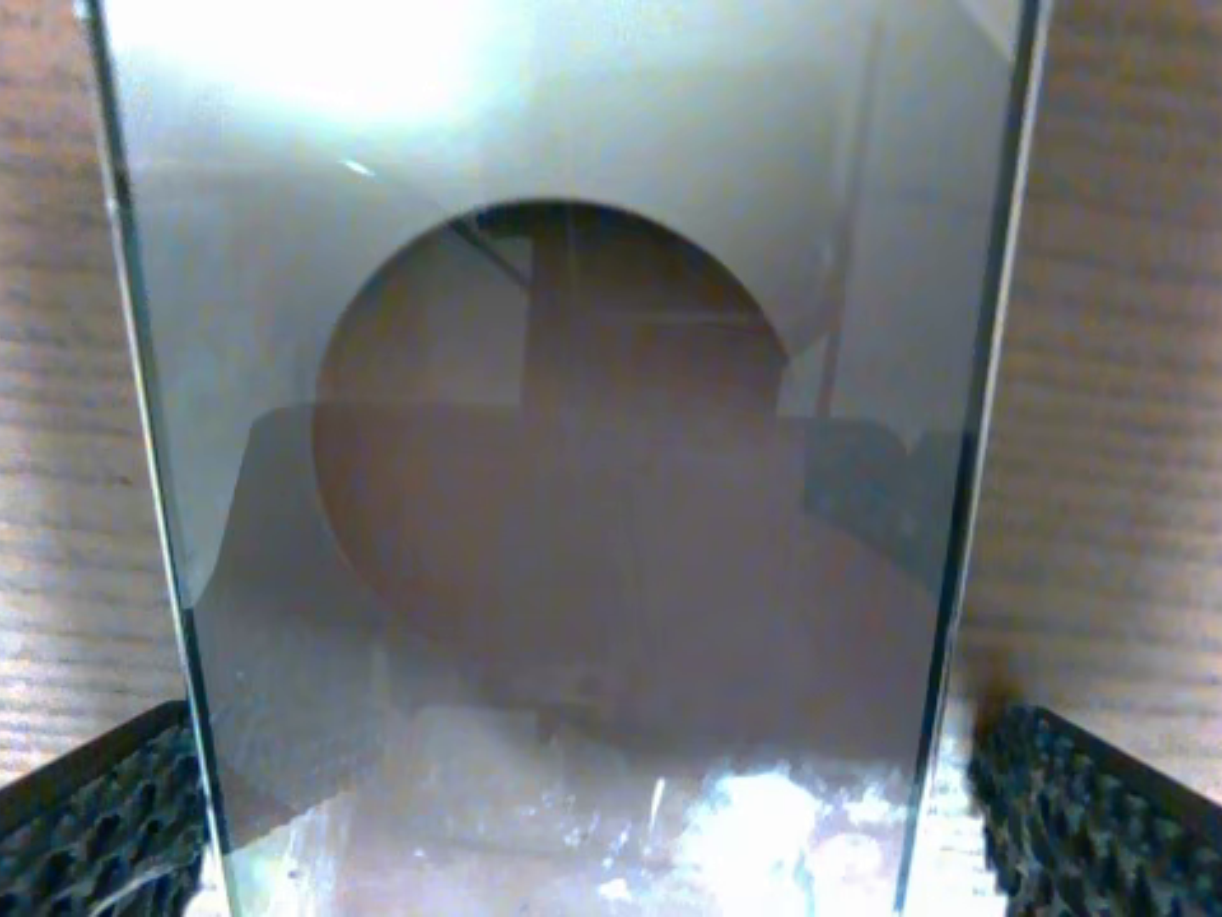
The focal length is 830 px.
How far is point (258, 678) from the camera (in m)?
0.092
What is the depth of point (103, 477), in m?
0.087
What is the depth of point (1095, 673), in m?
0.093
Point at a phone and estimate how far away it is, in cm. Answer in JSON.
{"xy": [563, 253], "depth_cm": 8.0}
